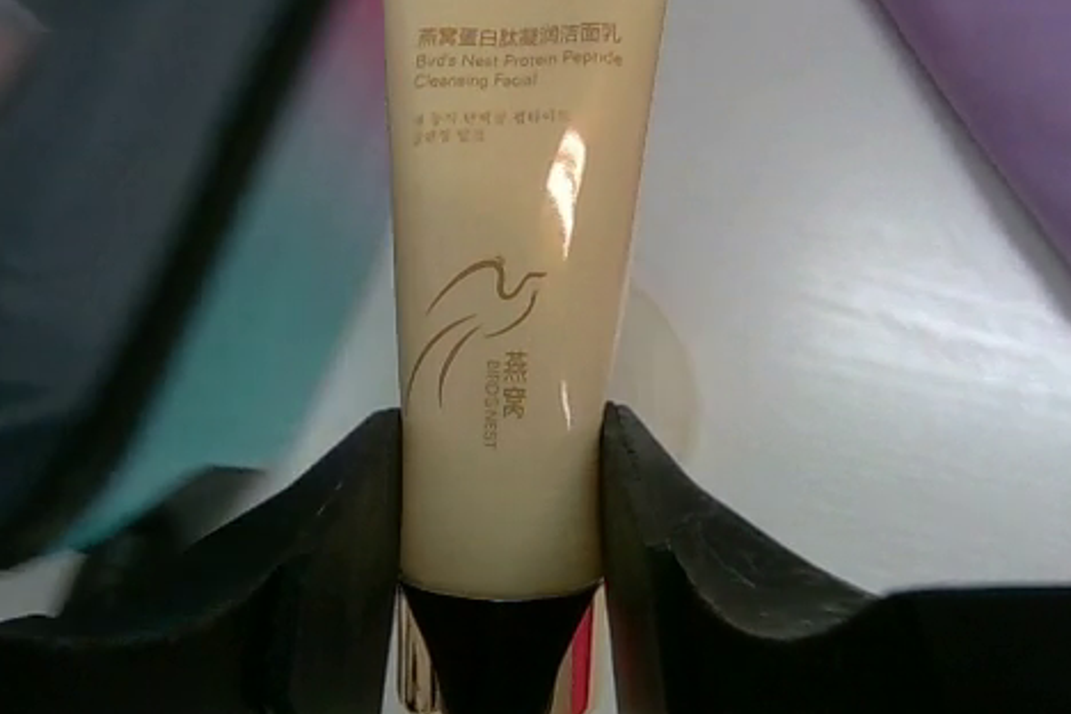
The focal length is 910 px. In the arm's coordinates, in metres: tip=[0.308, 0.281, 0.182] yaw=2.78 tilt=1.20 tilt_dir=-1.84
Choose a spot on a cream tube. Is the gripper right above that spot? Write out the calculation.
Cream tube: at (520, 216)
Where the gripper would land: (503, 430)
Gap right in the picture ≈ 0.009 m
Gap up in the picture ≈ 0.027 m
Picture right, in the arm's axes = (cos(yaw), sin(yaw)) = (cos(2.78), sin(2.78)) = (-0.935, 0.354)
Picture up, in the arm's axes = (-sin(yaw), cos(yaw)) = (-0.354, -0.935)
Move = gap right × picture right + gap up × picture up = 0.009 × (-0.935, 0.354) + 0.027 × (-0.354, -0.935) = (-0.018, -0.022) m
Goal = tip + move = (0.308, 0.281) + (-0.018, -0.022) = (0.290, 0.259) m
Distance to move = √((-0.018)² + (-0.022)²) = 0.028 m
Lined up (within 0.02 m)? 0.028 ≥ 0.02, so no
